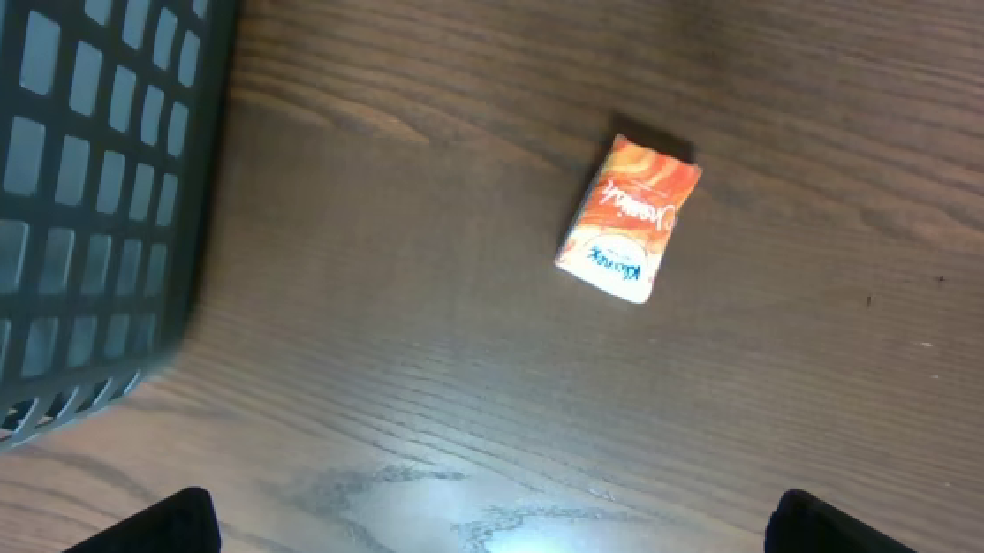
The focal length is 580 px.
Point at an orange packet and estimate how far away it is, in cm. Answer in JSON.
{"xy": [613, 248], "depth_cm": 28.8}
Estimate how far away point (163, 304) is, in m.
0.31
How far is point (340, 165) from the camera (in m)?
0.34
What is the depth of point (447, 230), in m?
0.33
